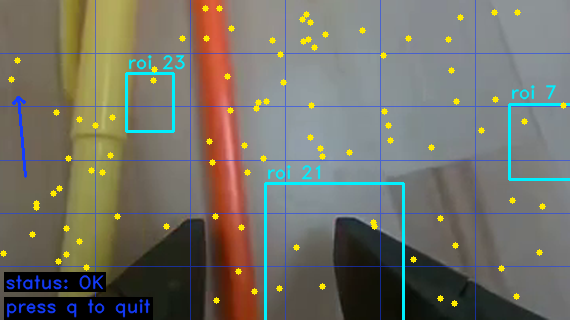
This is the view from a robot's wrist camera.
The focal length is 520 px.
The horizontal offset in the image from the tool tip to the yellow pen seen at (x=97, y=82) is 3.6 centimetres left.
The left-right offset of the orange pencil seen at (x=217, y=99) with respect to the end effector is 1.1 centimetres left.
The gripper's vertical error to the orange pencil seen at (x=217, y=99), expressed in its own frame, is 2.6 centimetres up.
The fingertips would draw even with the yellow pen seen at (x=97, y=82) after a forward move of 1.0 centimetres.
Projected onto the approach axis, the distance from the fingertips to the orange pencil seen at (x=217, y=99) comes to 1.6 centimetres.
